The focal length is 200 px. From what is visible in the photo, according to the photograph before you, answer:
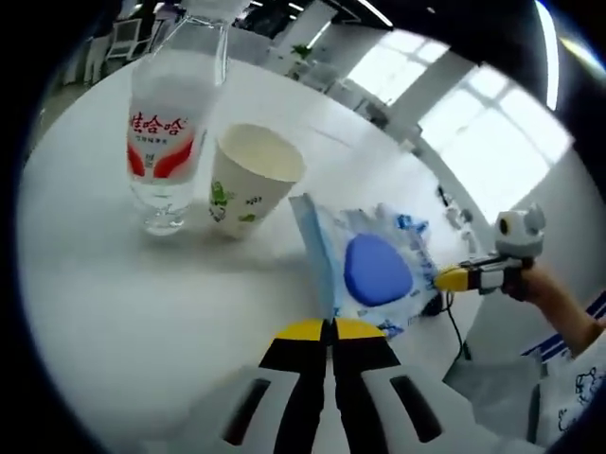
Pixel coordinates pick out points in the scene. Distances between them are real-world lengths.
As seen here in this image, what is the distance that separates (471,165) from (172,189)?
265.0 centimetres

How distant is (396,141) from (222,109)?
134.5cm

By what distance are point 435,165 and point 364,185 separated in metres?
2.367

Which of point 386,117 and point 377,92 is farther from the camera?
point 377,92

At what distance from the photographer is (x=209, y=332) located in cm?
11.2

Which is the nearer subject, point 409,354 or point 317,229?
point 317,229

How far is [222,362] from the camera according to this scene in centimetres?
10.4

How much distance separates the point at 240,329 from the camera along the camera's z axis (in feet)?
0.416

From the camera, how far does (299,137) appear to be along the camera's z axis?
366 millimetres

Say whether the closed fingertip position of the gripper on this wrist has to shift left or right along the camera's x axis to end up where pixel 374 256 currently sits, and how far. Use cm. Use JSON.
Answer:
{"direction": "right", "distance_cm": 5.2}

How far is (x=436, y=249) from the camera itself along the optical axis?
0.465m

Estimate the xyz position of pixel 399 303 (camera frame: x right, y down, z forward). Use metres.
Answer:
(0.075, 0.069, 0.178)

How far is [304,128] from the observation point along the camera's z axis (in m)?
0.415

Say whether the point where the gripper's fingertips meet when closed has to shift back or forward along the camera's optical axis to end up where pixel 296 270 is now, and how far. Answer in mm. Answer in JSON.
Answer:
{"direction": "forward", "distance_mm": 65}

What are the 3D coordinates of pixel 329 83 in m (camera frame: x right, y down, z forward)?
(0.110, -2.340, 2.510)

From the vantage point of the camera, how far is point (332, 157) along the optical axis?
1.299ft

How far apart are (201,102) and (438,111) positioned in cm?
304.0

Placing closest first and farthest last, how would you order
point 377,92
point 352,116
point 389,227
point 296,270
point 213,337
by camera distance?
point 213,337 < point 296,270 < point 389,227 < point 352,116 < point 377,92

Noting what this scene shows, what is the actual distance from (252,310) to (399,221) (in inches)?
10.72

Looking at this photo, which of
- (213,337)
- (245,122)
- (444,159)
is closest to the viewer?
(213,337)

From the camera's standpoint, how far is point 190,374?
3.36 inches

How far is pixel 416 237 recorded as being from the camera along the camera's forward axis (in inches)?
10.07

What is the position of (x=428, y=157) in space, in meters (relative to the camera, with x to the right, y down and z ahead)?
(1.386, -0.993, 2.246)

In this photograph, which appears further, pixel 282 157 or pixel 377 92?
pixel 377 92

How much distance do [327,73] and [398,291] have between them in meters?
3.305

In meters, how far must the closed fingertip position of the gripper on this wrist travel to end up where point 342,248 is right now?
0.063

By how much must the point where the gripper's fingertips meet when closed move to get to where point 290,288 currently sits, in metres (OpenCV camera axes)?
(-0.027, 0.000, 0.049)
